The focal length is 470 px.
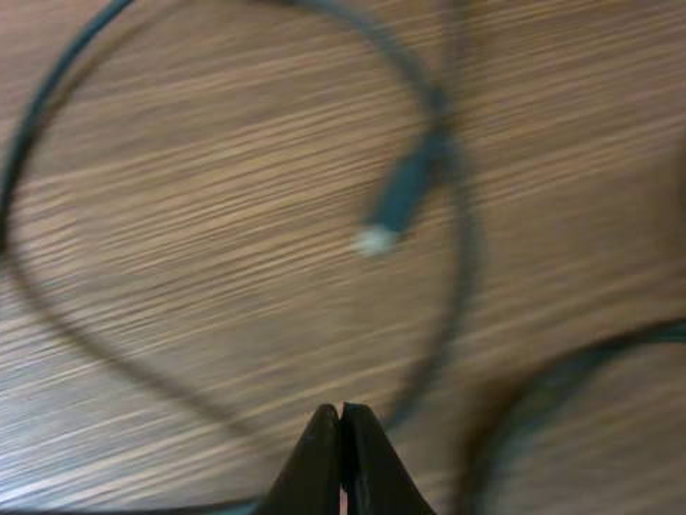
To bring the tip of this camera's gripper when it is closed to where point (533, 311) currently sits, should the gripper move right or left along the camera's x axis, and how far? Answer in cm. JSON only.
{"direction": "right", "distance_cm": 5.6}

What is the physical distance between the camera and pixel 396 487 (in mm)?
61

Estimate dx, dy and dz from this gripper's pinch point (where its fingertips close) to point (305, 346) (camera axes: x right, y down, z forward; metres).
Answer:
(-0.011, -0.009, 0.037)

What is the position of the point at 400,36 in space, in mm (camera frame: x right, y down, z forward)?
(22, -82, 172)

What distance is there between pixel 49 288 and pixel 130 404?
44mm

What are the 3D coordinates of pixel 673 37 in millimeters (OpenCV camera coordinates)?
(126, -84, 174)

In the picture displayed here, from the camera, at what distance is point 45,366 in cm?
12.8

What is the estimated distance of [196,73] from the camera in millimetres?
164

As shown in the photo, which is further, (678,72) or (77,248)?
(678,72)

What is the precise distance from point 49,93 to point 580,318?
18.9 centimetres

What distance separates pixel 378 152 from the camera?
0.154m

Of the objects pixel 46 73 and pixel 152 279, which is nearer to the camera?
pixel 152 279

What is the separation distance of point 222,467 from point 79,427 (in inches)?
1.58

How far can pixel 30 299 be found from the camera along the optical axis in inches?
5.31

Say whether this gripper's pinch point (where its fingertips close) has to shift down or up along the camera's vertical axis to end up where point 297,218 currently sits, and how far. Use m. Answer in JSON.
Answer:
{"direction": "up", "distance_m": 0.047}

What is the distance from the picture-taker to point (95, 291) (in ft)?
0.446

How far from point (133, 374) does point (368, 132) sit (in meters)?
0.104

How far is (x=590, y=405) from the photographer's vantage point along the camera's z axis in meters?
0.127

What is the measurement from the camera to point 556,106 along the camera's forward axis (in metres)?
0.162

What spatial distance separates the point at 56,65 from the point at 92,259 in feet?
0.256

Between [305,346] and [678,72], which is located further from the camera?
[678,72]

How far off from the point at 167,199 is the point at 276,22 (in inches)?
3.17

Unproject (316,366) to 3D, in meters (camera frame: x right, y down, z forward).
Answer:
(-0.007, 0.031, 0.130)

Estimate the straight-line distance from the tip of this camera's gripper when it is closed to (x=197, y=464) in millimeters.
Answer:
50

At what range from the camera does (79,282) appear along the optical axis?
0.449ft
